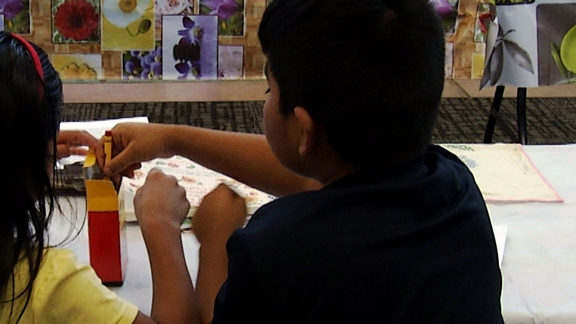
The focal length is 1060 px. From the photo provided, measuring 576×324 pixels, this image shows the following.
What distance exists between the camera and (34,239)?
1.01 meters

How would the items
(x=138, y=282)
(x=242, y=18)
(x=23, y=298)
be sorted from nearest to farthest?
1. (x=23, y=298)
2. (x=138, y=282)
3. (x=242, y=18)

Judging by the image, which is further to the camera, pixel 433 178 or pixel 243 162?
pixel 243 162

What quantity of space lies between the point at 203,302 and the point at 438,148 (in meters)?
0.29

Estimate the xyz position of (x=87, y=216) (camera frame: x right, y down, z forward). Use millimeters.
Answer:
(-244, 66, 1274)

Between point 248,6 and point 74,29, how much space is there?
1.45ft

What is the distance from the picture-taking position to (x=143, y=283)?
124 centimetres

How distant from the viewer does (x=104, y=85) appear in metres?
4.35

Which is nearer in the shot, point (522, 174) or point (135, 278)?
point (135, 278)

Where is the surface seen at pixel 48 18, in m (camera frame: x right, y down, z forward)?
(-0.60, -0.36, 2.64)

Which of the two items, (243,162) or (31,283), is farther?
(243,162)

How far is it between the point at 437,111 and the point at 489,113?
2478 millimetres

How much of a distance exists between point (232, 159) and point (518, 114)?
1.80 metres

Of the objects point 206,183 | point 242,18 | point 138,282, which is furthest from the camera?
point 242,18

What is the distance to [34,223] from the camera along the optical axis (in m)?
1.01

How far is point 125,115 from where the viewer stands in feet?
12.7

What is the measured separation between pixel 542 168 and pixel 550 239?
26 cm

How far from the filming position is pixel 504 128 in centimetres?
338

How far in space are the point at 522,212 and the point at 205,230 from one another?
479mm

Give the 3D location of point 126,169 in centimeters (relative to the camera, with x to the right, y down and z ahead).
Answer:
(-21, 1, 140)

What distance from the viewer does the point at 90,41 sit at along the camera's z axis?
2.67 m

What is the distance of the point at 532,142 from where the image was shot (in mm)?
3590

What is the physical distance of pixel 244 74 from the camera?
2731mm
